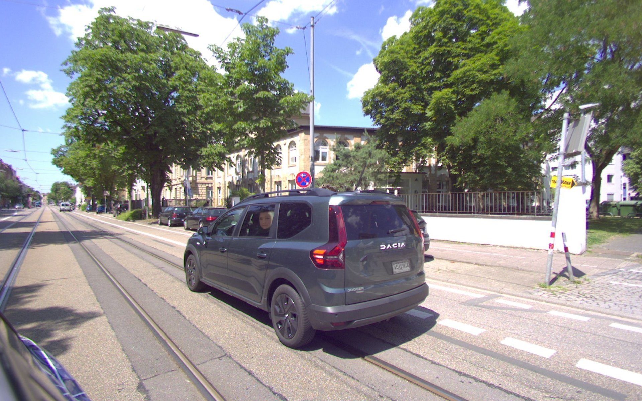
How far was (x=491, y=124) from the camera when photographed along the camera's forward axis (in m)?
16.0

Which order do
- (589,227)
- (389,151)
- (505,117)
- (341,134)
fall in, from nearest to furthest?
1. (589,227)
2. (505,117)
3. (389,151)
4. (341,134)

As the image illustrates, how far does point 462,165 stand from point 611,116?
7520mm

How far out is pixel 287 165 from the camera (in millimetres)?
31019

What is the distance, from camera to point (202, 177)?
5308 cm

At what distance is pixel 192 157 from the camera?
88.0 ft

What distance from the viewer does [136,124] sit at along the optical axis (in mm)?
26499

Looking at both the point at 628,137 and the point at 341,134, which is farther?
the point at 341,134

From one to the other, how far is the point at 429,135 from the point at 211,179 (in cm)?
4014

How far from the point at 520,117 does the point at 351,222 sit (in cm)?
1689

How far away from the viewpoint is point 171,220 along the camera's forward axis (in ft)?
75.3

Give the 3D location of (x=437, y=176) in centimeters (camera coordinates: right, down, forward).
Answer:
(1147, -210, 3160)

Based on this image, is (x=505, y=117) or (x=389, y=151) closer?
(x=505, y=117)

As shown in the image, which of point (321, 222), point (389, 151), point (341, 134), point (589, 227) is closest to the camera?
point (321, 222)

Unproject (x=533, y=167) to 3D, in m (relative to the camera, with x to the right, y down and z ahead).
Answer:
(11.45, -1.63, 17.53)

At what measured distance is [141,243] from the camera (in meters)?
13.0

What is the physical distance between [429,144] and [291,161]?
1391cm

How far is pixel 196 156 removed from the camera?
26.2m

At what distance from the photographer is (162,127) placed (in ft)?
78.0

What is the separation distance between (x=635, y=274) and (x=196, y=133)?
93.2ft

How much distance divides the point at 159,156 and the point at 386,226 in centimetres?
2884

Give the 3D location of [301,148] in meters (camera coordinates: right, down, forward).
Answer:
(-1.31, -4.33, 29.14)

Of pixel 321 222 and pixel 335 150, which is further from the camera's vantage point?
pixel 335 150
